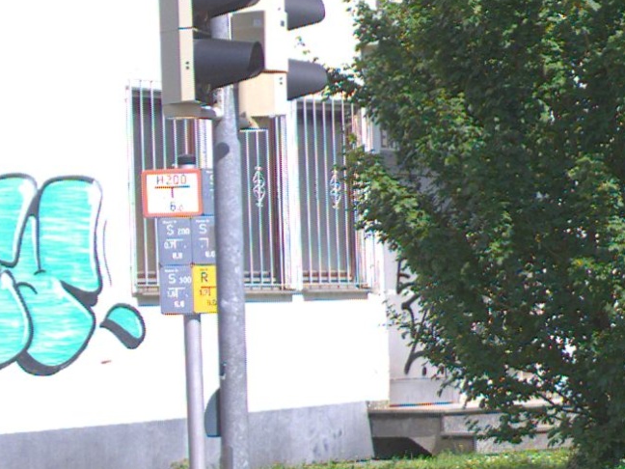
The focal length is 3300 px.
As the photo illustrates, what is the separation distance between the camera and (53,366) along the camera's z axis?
23.4 m

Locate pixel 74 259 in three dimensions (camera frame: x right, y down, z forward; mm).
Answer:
(-1692, 172, 23711)

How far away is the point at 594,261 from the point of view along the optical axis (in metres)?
19.3

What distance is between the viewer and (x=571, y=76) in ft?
63.1

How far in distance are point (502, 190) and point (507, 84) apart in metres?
0.82

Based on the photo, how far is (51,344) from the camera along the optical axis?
23.5 meters

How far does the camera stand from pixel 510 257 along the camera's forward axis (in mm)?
20153

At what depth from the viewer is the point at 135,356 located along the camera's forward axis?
24274 mm

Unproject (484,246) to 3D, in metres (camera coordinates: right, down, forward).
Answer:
(1.01, 0.07, 19.44)

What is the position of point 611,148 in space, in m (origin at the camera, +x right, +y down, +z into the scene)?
(1.73, -0.50, 19.07)

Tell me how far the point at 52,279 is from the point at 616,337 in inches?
218

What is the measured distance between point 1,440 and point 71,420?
0.77m

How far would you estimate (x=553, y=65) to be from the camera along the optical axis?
1915 cm

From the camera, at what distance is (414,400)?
27160 mm

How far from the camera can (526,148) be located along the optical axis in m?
19.3
